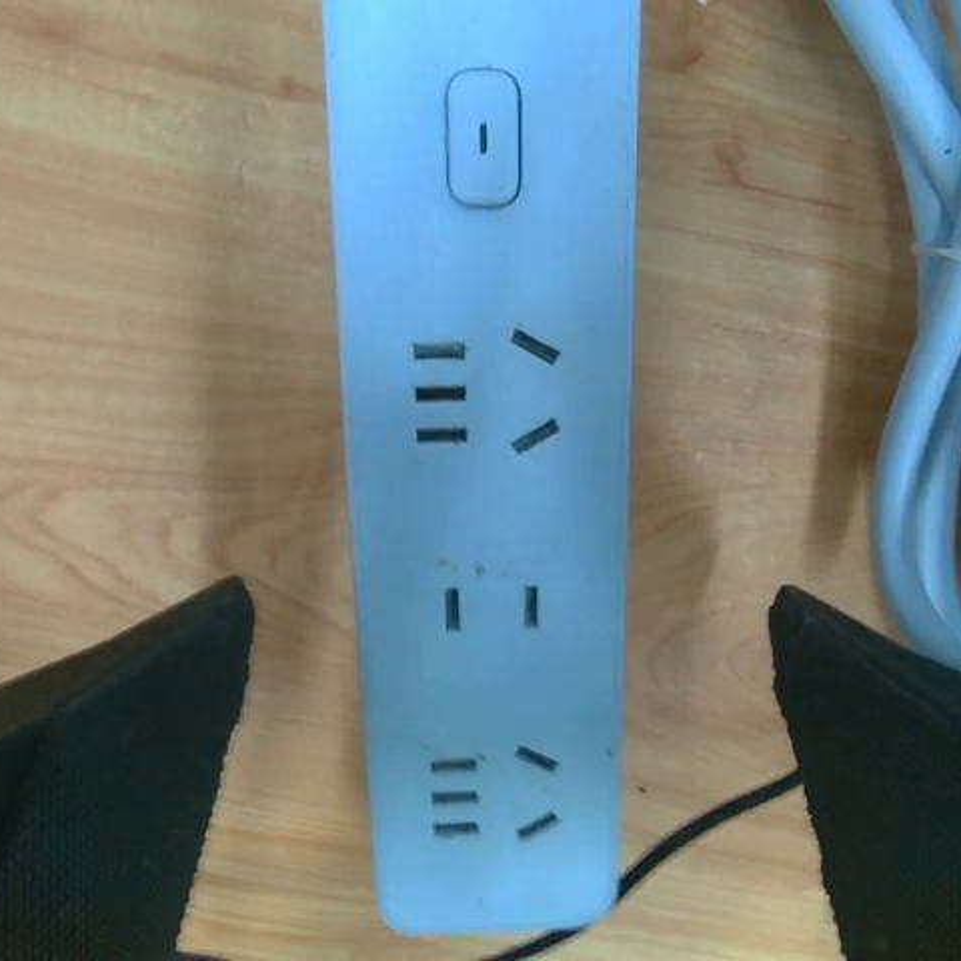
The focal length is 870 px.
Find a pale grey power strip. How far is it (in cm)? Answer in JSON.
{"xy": [483, 89], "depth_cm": 11.8}
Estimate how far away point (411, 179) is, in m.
0.122
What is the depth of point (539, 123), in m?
0.121
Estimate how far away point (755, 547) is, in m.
0.169
